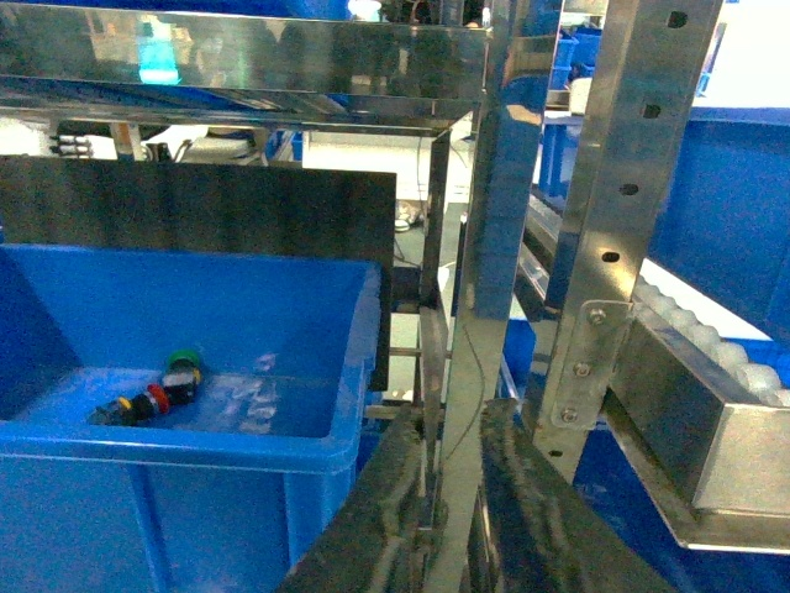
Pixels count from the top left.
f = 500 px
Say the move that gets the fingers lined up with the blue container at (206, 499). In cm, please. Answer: 13.2 cm to the left / 18.6 cm down
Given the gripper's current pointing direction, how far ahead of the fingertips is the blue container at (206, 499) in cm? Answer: 12.7 cm
